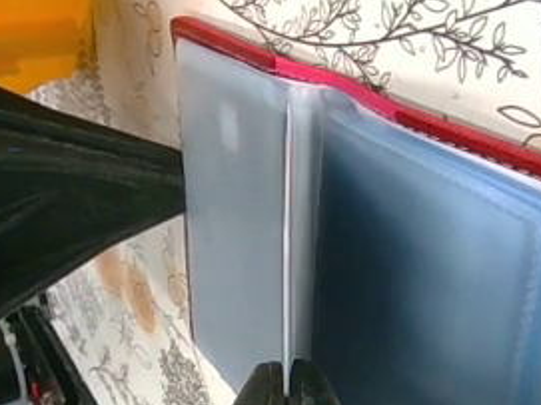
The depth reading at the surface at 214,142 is 0.197 meters.
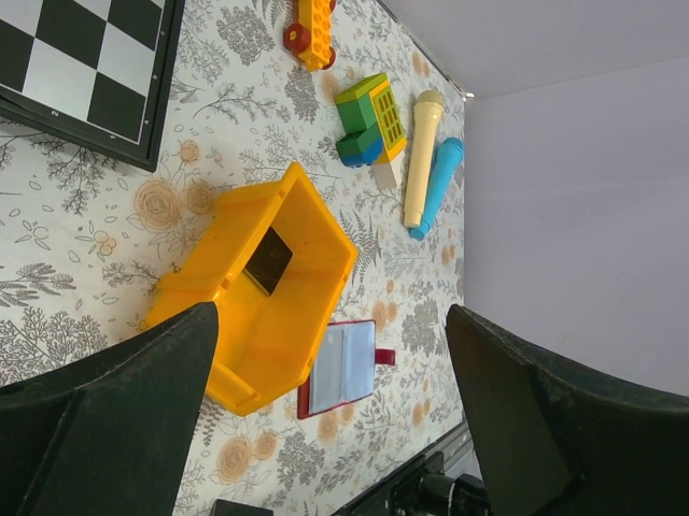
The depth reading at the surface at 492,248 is 0.935 meters.
